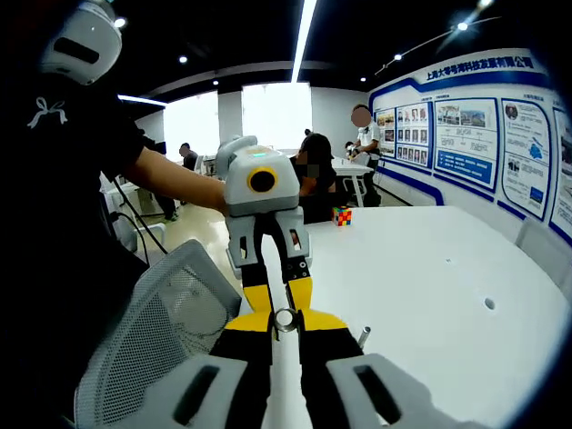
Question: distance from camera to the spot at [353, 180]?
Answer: approximately 216.4 cm

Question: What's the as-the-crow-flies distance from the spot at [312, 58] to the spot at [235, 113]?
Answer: approximately 225.3 cm

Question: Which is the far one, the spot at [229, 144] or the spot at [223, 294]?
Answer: the spot at [223, 294]

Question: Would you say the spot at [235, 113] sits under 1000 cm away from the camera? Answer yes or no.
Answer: yes

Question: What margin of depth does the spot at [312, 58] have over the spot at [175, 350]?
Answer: approximately 258.2 cm

